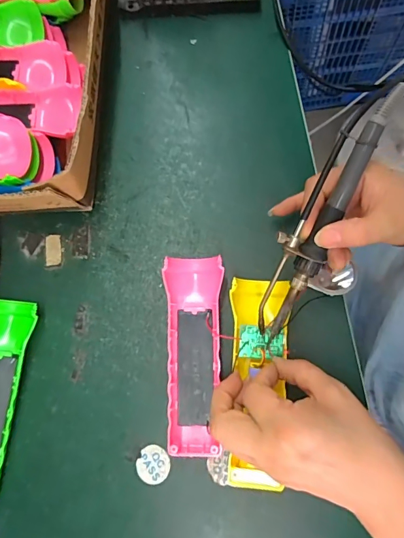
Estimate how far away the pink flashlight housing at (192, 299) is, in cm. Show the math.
Edge pixels: (192, 258), (192, 457)
Physical size ~ 16.8 cm
Size in the image = 457 - 258 = 199 px
Focal length ~ 390 px
Distance from the camera = focal length * physical size / size in the image = 390 * 16.8 / 199 = 32.9 cm
